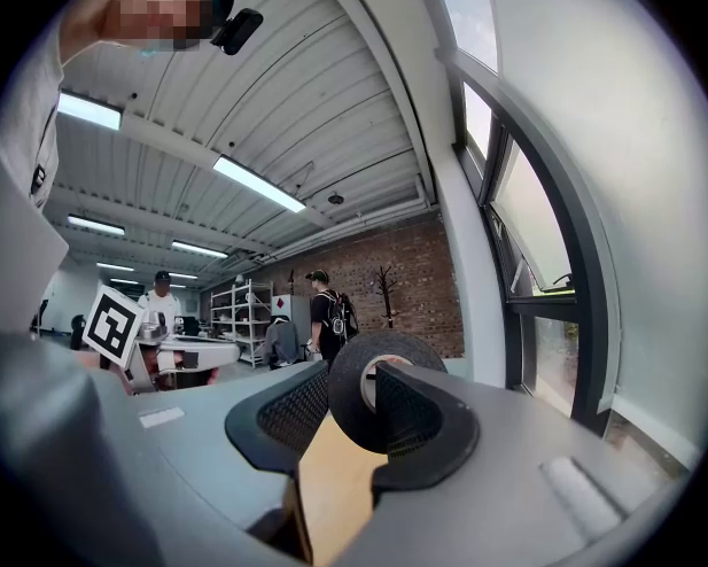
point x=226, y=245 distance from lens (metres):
3.7
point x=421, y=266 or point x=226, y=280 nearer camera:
point x=421, y=266
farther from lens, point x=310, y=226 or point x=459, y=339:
point x=310, y=226
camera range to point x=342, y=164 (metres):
1.9
